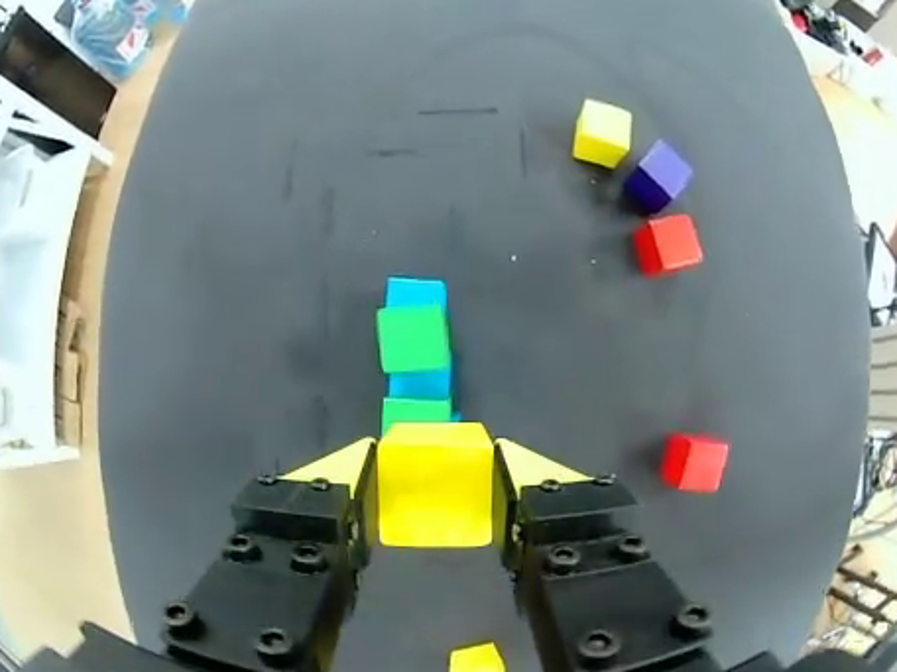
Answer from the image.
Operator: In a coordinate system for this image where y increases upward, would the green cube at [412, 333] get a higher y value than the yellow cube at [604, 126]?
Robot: No.
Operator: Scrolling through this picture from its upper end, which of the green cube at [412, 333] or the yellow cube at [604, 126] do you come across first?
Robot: The yellow cube.
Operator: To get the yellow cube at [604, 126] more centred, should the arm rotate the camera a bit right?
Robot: Yes.
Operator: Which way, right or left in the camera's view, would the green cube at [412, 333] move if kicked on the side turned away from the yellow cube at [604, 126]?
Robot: Right.
